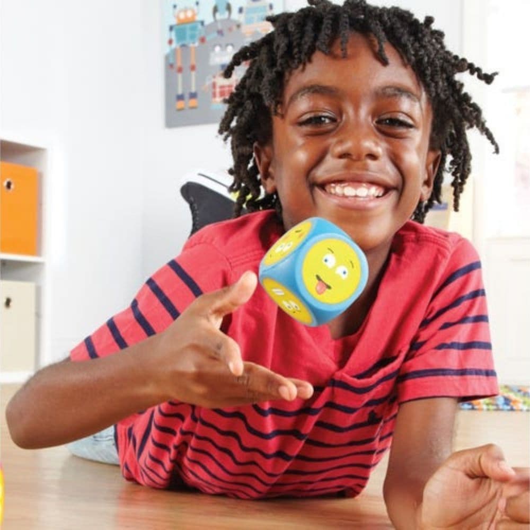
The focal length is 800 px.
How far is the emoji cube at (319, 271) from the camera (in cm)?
61.3
